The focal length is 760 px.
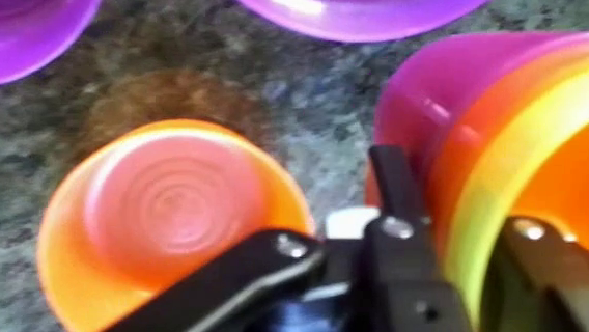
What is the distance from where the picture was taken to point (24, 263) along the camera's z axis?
38.0 centimetres

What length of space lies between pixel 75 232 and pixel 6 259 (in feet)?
0.17

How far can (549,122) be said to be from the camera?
12.6cm

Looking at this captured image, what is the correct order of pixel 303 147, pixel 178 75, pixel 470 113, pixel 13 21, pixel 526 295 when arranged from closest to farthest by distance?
pixel 526 295 < pixel 470 113 < pixel 13 21 < pixel 178 75 < pixel 303 147

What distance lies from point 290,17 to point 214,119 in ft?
0.22

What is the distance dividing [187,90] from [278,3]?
0.06m

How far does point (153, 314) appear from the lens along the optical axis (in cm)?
10.4

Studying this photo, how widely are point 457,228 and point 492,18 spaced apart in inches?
10.08

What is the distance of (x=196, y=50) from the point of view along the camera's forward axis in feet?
1.15

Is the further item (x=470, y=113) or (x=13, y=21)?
(x=13, y=21)

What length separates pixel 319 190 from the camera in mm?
388

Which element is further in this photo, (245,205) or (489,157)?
(245,205)

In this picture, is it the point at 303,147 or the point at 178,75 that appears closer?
the point at 178,75

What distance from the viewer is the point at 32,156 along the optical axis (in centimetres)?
35.9

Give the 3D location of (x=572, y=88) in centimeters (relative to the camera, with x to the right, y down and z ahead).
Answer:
(4.6, -1.3, 12.8)

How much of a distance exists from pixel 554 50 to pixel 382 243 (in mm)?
56

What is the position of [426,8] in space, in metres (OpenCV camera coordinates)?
(0.060, -0.072, 0.344)

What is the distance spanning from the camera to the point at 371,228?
0.425ft

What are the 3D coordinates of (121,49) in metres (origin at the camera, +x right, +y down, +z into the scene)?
(-0.080, -0.054, 0.346)

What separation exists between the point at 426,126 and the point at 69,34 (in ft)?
0.59

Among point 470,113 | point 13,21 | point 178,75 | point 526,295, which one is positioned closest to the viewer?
point 526,295

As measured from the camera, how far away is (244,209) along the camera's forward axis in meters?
0.38

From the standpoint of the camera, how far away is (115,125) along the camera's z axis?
35.9cm
